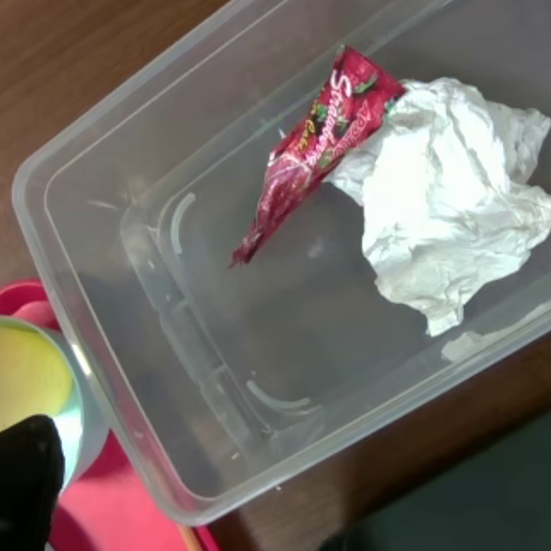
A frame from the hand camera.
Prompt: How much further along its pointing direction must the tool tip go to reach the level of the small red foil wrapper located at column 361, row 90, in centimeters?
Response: 23.0 centimeters in the pointing direction.

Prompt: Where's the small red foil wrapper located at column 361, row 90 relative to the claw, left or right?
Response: Right, judging by the image.

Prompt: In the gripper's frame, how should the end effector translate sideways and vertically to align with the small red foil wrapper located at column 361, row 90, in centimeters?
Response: It's 1.6 centimeters right and 2.1 centimeters up in the gripper's frame.

